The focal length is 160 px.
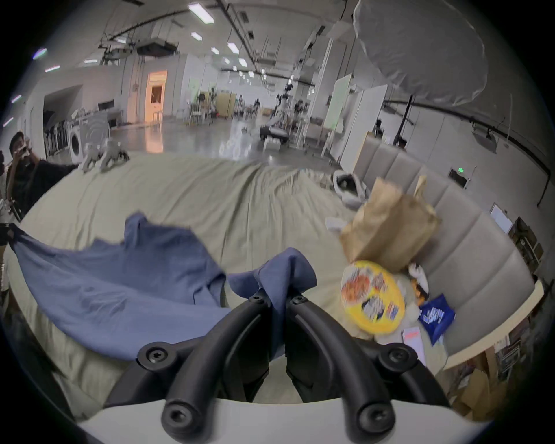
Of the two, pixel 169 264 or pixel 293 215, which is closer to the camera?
pixel 169 264

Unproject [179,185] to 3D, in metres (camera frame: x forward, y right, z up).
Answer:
(0.571, -0.390, 0.149)

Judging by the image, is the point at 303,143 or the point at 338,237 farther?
the point at 303,143

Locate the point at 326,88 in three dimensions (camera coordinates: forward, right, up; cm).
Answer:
(407.0, 162.2, 441.7)

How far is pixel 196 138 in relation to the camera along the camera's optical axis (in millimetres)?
3240

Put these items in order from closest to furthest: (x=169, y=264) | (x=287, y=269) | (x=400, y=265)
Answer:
(x=287, y=269)
(x=169, y=264)
(x=400, y=265)

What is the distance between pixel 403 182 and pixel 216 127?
211.93 inches

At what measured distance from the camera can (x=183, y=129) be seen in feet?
12.46

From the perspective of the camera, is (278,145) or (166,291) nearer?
(166,291)

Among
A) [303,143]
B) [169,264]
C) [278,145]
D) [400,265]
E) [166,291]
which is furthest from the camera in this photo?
[303,143]

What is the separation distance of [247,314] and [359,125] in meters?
3.30

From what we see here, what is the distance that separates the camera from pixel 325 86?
13.312ft

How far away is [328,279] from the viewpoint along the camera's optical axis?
38.8 centimetres

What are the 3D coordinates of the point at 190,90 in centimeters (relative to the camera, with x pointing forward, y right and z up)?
(458.0, -347.2, 526.5)

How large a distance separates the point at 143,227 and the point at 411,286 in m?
0.83

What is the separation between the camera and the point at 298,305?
80 mm

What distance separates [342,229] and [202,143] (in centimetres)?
344.7

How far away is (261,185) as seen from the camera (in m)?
0.70

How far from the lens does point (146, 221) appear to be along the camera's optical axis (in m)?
0.38

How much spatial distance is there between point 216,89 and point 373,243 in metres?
7.43

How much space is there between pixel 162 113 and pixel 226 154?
5341 millimetres

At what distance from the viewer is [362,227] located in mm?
393

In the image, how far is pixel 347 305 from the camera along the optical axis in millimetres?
282
